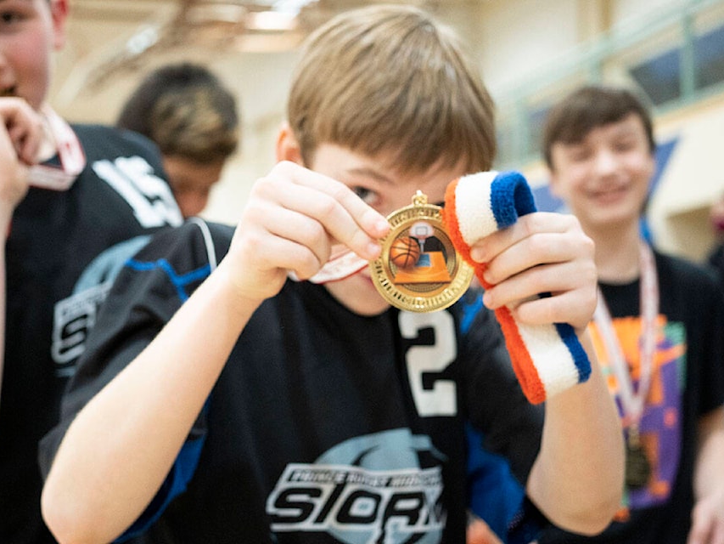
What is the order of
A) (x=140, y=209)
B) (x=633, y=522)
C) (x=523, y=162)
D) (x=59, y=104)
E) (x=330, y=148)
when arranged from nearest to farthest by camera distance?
(x=330, y=148), (x=140, y=209), (x=633, y=522), (x=523, y=162), (x=59, y=104)

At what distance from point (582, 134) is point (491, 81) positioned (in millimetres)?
10252

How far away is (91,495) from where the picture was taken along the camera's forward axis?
3.48 ft

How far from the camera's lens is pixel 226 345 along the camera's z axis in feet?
3.50

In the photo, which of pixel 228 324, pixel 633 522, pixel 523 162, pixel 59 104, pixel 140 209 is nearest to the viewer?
pixel 228 324

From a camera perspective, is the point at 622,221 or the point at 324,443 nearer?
the point at 324,443

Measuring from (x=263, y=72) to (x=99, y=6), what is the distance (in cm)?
350

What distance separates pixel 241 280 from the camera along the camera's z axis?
1.03 metres

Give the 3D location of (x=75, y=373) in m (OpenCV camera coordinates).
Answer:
(-0.45, 0.16, 1.23)

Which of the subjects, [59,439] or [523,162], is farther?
[523,162]

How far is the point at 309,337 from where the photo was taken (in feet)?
4.58

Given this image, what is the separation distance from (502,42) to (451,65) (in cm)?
1097

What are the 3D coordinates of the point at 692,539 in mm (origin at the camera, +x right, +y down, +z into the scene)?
(957, 774, 2296)

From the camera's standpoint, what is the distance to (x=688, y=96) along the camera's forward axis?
9.42 metres

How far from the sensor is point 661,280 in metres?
2.65

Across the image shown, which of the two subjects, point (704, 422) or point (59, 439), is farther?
point (704, 422)

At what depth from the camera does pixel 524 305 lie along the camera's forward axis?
40.4 inches

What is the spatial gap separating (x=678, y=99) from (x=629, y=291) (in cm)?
804

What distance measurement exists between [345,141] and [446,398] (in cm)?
52

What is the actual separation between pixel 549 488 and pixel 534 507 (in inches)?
5.3

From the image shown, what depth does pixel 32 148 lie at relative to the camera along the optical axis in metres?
1.55

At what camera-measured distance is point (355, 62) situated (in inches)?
52.8

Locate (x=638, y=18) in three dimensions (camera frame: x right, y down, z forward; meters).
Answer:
(3.60, -3.30, 10.30)
